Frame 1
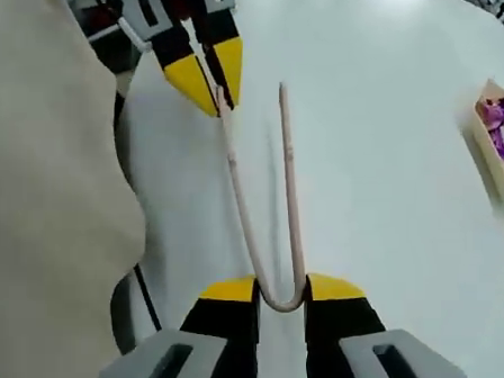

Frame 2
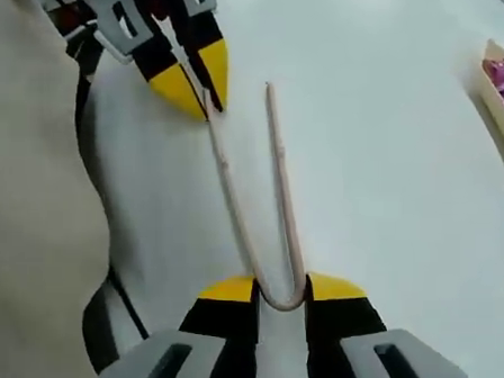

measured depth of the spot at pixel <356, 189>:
0.140m
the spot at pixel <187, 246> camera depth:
0.140m
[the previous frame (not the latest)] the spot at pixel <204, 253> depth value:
0.173m
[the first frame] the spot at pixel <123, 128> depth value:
0.224m
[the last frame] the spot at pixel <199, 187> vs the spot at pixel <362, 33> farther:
the spot at pixel <362, 33>
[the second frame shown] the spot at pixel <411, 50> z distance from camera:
0.174m
